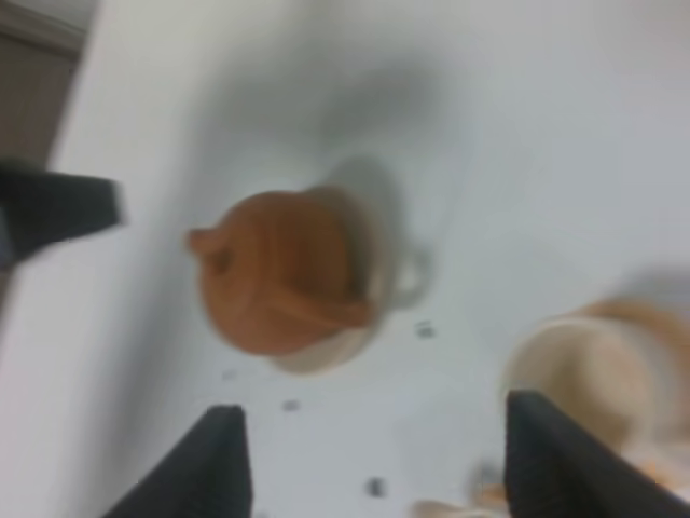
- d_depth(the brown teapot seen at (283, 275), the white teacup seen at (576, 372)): 0.058 meters
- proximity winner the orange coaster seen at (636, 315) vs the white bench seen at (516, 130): the orange coaster
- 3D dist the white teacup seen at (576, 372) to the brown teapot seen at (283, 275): 0.135 meters
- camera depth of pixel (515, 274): 0.298 meters
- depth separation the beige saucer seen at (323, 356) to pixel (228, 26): 0.150 meters
